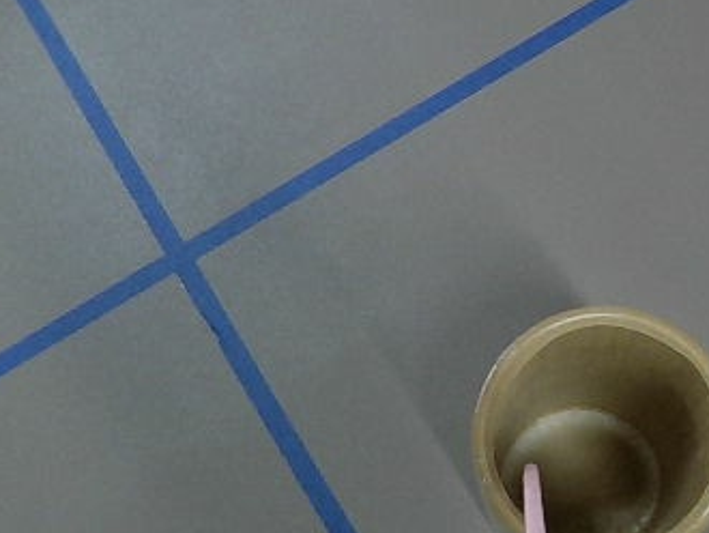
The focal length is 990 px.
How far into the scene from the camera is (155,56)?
511 mm

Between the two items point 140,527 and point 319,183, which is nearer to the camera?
point 140,527

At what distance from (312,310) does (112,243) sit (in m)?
0.10

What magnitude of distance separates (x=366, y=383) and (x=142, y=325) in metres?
0.11

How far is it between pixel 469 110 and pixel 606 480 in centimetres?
18.8

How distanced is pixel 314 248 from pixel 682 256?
0.17 metres

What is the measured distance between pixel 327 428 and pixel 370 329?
0.158ft

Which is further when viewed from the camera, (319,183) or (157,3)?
(157,3)

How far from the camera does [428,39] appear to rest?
493 millimetres

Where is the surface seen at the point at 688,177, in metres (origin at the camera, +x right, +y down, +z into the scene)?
(0.155, -0.042, 0.450)

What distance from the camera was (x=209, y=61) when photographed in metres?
0.51

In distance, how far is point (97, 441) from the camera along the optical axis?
1.483 feet

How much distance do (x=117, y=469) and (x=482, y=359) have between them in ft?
0.55

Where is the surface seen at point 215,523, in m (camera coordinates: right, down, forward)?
(-0.059, 0.110, 0.432)

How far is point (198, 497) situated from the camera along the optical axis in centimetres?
43.7

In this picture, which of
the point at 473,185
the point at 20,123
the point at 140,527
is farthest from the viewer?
the point at 20,123

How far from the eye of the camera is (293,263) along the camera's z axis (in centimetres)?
46.6

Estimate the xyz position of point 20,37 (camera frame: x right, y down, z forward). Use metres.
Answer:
(-0.164, -0.113, 0.526)

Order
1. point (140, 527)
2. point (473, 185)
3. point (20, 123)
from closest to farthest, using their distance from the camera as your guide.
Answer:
point (140, 527) → point (473, 185) → point (20, 123)

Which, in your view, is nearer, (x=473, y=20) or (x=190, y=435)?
(x=190, y=435)

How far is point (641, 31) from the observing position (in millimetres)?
478

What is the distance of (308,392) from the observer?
44.5 centimetres

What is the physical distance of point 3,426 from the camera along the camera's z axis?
46.1 centimetres
